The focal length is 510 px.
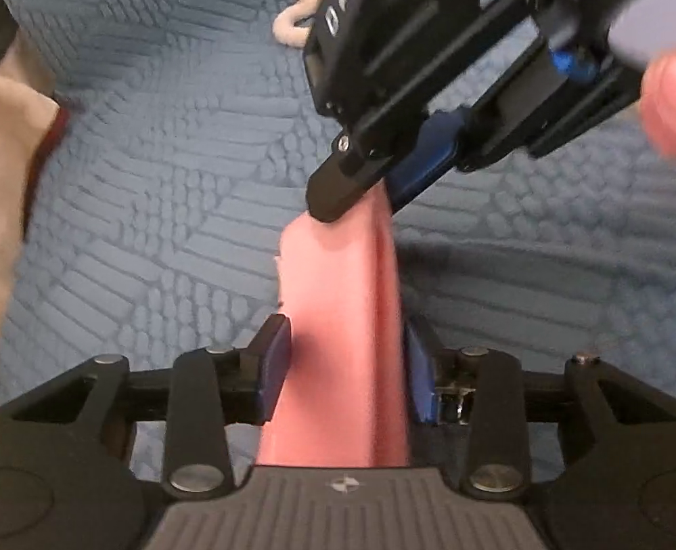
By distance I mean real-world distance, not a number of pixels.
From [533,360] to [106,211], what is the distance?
0.246 metres

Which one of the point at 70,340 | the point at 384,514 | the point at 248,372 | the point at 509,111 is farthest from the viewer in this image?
the point at 70,340

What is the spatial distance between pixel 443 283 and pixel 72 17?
0.351m

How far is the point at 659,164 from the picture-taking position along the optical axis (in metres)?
0.202

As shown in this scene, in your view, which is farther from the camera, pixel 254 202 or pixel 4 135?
pixel 4 135

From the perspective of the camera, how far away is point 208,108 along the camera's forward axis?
31.4cm

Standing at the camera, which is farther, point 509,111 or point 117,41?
point 117,41

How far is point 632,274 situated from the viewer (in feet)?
0.587

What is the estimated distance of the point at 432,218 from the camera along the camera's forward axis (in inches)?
8.78

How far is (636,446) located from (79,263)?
0.282 metres

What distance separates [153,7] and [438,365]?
1.212 feet

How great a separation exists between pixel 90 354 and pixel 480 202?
0.652 ft

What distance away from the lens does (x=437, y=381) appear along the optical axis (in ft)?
0.341

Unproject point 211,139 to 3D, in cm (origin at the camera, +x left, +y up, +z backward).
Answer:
(7.6, 8.0, -29.6)

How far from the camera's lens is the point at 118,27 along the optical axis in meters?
0.351

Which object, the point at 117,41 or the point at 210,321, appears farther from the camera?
the point at 117,41

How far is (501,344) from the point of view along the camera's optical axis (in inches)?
7.19

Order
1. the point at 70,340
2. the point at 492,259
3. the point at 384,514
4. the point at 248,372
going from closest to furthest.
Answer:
1. the point at 384,514
2. the point at 248,372
3. the point at 492,259
4. the point at 70,340

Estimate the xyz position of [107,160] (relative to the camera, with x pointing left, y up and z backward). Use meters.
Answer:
(0.155, 0.074, -0.316)

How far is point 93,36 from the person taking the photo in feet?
1.148

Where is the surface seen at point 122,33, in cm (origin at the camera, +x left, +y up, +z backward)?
(17.5, 18.8, -35.5)

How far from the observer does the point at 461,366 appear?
0.346 ft

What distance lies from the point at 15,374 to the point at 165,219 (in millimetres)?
123
